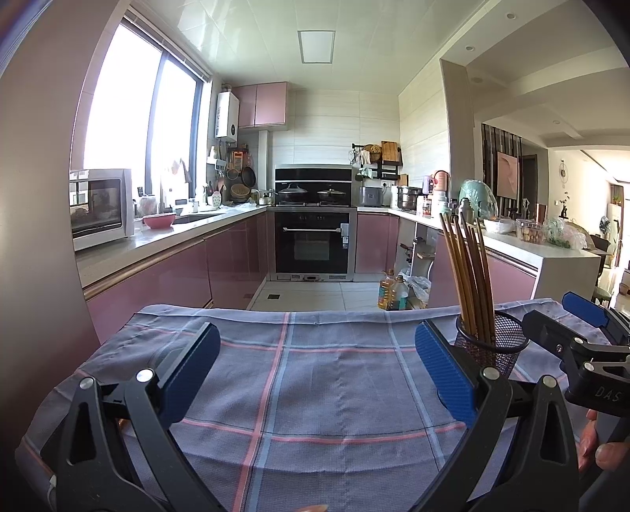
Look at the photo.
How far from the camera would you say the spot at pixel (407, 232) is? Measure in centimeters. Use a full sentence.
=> From the lens, the spot at pixel (407, 232) is about 195.9 cm away.
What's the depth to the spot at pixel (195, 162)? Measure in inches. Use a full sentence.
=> Seen from the camera, the spot at pixel (195, 162) lies at a depth of 81.5 in.
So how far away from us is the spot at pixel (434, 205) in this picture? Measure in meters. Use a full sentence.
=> Seen from the camera, the spot at pixel (434, 205) lies at a depth of 1.733 m.
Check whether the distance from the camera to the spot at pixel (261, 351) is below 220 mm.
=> Nope.
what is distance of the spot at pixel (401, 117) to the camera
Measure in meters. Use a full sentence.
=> The range from the camera to the spot at pixel (401, 117) is 2.551 m.
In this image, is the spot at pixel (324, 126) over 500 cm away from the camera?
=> Nope.
